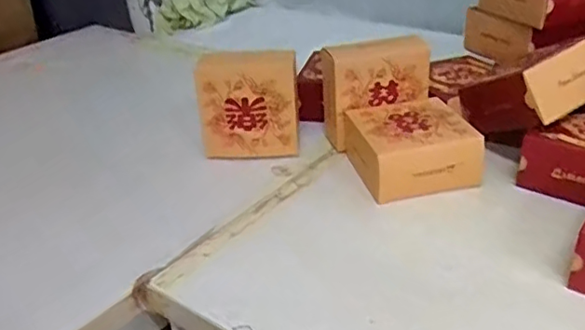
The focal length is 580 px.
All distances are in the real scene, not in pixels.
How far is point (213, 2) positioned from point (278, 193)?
2.059ft

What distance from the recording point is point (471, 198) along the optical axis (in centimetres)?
53.7

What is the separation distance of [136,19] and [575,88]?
82.5cm

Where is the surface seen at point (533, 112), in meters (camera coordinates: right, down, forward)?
(0.214, -0.047, 0.519)

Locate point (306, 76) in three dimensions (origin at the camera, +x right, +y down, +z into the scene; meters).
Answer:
(0.017, -0.107, 0.706)

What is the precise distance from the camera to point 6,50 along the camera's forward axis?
1.016 metres

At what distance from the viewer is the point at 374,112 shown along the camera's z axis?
58.5 centimetres

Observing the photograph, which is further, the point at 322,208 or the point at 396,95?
the point at 396,95

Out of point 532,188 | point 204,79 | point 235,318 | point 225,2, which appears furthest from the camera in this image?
point 225,2

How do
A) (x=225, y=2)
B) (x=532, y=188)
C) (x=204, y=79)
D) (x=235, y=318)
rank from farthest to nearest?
(x=225, y=2)
(x=204, y=79)
(x=532, y=188)
(x=235, y=318)

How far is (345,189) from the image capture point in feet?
1.840

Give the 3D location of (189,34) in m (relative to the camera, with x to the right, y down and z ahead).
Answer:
(-0.184, -0.234, 1.043)

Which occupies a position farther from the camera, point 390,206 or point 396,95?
point 396,95

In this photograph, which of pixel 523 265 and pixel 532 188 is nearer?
pixel 523 265

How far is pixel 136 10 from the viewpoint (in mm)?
1091

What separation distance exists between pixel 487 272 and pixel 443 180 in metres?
0.109

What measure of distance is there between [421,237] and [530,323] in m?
0.116

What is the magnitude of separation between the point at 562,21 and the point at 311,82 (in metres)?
0.282

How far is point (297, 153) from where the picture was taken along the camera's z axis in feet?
2.032

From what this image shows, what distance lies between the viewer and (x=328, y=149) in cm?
64.1

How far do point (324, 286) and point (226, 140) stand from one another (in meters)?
0.234

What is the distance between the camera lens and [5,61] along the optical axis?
985mm

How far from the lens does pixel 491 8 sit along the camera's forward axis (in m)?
0.661
